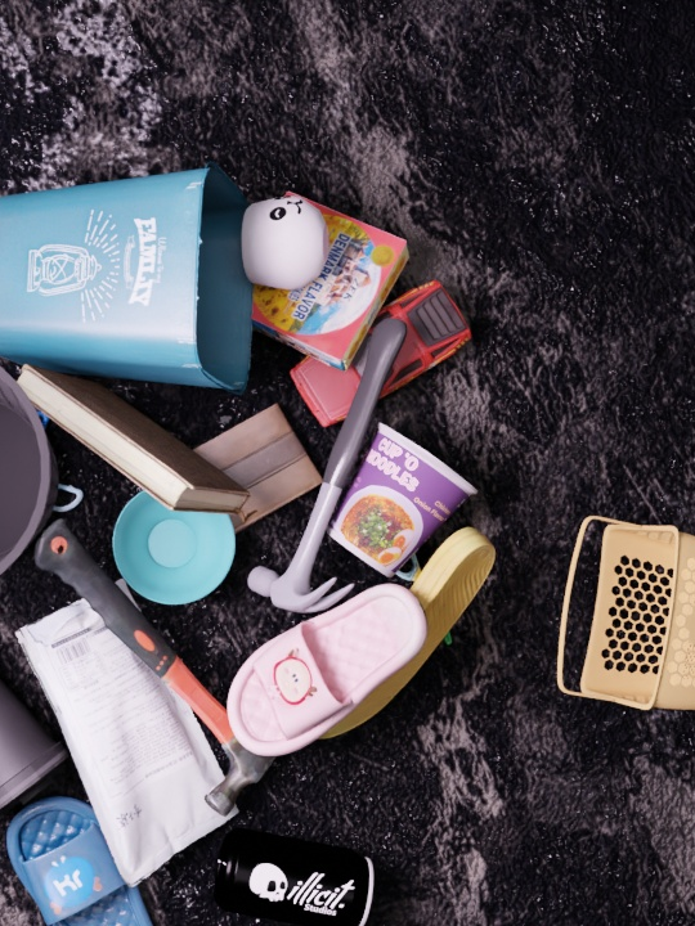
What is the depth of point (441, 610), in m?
1.151
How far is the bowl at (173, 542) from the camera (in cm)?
119.8
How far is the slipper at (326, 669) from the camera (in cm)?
112.8
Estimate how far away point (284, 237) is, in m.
1.131
